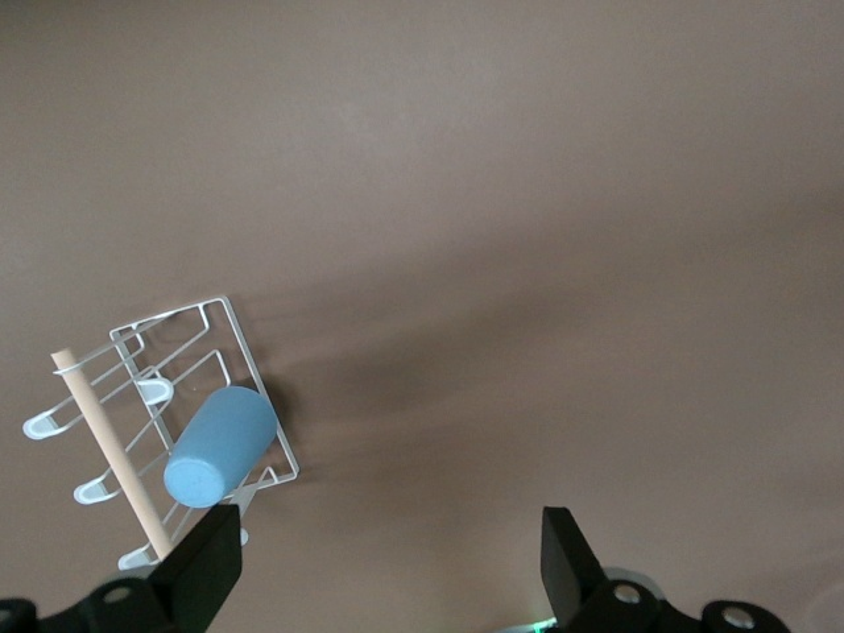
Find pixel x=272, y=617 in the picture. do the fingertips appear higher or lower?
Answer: higher
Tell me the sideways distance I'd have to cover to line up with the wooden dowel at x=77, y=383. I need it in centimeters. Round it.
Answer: 26 to the left
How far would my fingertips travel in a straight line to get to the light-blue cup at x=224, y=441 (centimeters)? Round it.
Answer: 35
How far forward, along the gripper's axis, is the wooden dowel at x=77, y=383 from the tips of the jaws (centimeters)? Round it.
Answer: 22
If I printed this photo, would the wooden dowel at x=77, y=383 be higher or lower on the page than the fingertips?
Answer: higher
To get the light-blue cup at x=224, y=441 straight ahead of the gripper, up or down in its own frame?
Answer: down
